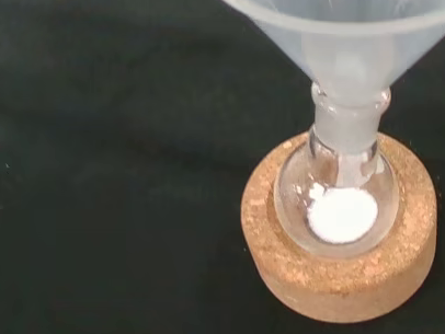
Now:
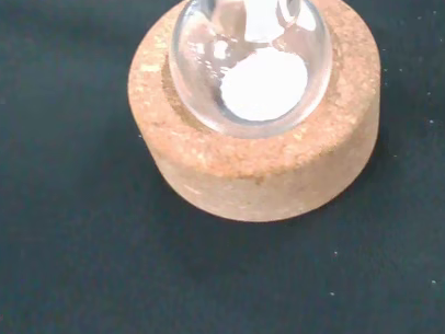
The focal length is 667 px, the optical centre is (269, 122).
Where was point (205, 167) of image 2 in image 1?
[304, 283]
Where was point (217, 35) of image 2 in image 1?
[314, 181]
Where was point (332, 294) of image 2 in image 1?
out of view
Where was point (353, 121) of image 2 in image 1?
[417, 248]
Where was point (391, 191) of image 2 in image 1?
out of view
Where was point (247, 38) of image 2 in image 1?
[337, 184]
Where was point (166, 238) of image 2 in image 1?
out of view
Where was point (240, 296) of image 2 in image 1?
out of view
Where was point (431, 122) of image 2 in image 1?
out of view
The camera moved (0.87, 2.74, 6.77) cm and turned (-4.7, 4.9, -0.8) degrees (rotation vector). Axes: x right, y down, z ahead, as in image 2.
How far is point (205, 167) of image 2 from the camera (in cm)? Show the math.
Match in image 1: (304, 283)
Lens distortion: small
Corrected for the turn = (304, 283) rotated by (4.7, -4.9, 0.8) degrees = (245, 226)
Parallax in y = 226 − 167 = 59 px
Pixels from centre = 226 − 122 = 104 px
Depth = (focal length × move down − pixels from centre × move ahead) ÷ parallax = (667 × 2.74 − 104 × 6.77) ÷ 59 = (1827.58 − 704.08) ÷ 59 = 1123.5 ÷ 59 = 19.0 cm
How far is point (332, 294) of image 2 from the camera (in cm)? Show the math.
Match in image 1: out of view, so can't triangulate
Depth ≈ 19.4 cm
